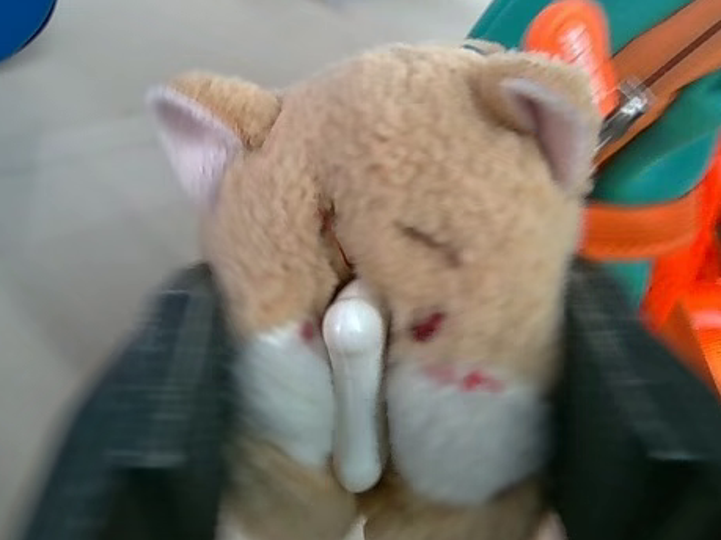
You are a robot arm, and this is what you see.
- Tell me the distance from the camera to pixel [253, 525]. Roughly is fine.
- 85 millimetres
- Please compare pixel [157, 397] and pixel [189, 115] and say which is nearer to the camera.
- pixel [157, 397]
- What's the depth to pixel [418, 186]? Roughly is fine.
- 74 millimetres
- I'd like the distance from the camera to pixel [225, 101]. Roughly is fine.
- 88 millimetres
